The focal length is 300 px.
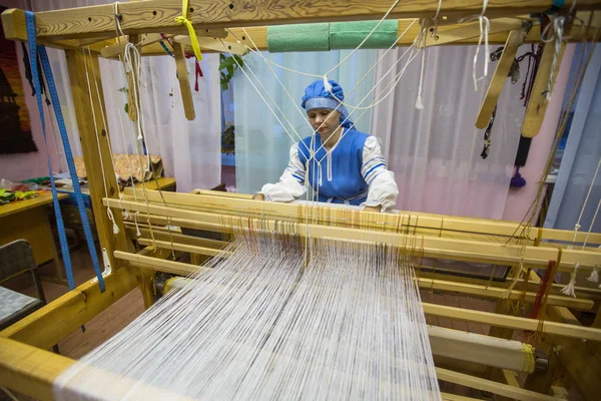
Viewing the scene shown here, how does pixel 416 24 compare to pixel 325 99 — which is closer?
pixel 416 24

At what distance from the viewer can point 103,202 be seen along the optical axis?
1.07 m

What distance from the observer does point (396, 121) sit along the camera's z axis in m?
2.11

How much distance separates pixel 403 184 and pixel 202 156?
67.9 inches

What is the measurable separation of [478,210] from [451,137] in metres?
0.57

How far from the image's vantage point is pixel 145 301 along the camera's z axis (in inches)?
53.3

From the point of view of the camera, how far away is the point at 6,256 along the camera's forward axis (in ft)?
4.25

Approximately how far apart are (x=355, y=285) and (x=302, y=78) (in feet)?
5.67

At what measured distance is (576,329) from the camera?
0.76 m

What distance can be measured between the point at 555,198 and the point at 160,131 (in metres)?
3.12

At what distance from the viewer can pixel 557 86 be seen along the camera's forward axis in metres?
1.88

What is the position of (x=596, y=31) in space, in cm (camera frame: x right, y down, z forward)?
(49, -28, 49)

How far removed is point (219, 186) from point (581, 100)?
101 inches

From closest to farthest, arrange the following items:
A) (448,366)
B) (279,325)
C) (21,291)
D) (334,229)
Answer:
(279,325)
(334,229)
(448,366)
(21,291)

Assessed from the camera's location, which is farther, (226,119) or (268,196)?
(226,119)

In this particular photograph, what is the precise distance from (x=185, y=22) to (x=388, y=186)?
93 centimetres

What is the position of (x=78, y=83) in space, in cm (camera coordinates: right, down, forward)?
(-72, -38, 96)

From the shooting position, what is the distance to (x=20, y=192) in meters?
2.23

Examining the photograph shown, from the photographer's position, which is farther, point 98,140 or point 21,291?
point 21,291

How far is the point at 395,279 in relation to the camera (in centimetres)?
87

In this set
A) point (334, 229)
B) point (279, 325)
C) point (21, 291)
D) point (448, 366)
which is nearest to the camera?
point (279, 325)

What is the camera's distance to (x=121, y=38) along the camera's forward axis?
94 cm

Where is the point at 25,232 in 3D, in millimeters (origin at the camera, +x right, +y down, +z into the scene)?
(-2045, 235, 2205)
